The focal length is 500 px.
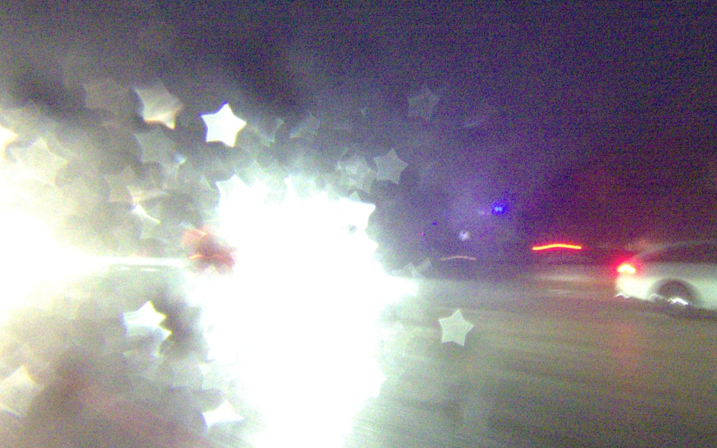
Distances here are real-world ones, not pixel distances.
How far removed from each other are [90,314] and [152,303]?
1904mm

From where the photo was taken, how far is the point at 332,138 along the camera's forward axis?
1.99 m

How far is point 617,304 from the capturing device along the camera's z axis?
9.84 meters

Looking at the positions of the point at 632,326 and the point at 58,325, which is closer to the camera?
the point at 632,326

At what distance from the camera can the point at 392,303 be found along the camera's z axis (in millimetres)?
12224

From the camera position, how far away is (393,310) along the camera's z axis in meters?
11.0

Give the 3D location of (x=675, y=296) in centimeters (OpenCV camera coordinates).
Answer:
(601, 134, 910)

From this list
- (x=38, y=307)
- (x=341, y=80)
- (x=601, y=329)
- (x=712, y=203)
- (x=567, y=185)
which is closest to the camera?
(x=341, y=80)

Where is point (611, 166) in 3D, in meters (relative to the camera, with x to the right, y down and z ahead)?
(27.84, -6.18, 53.57)

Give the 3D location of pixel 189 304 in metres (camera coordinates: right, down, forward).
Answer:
(-4.40, 2.05, 13.27)

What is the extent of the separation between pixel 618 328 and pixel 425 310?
153 inches

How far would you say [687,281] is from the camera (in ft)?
29.4

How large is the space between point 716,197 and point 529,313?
143ft

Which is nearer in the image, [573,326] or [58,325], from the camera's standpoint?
[573,326]

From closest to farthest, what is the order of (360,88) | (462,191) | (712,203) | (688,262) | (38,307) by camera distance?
1. (360,88)
2. (688,262)
3. (38,307)
4. (712,203)
5. (462,191)

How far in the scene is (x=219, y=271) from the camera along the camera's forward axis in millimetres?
12179

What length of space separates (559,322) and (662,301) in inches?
87.2

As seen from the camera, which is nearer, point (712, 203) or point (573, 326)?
point (573, 326)

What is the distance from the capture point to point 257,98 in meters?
1.46

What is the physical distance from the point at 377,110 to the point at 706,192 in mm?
51522

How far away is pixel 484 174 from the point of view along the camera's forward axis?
7391 cm

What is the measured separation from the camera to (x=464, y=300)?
12.6 meters

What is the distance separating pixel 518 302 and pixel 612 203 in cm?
4346
